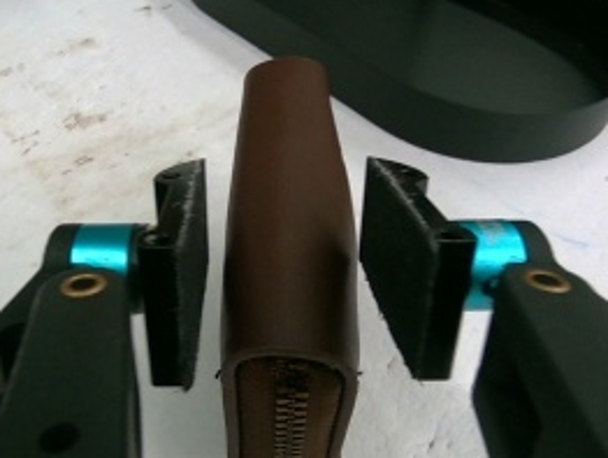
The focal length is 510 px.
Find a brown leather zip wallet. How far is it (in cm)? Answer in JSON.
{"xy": [288, 240], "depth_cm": 10.2}
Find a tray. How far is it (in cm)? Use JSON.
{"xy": [453, 126], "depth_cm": 22.8}
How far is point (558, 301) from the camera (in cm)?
7.0
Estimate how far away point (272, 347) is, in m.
0.088
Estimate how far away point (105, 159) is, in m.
0.241
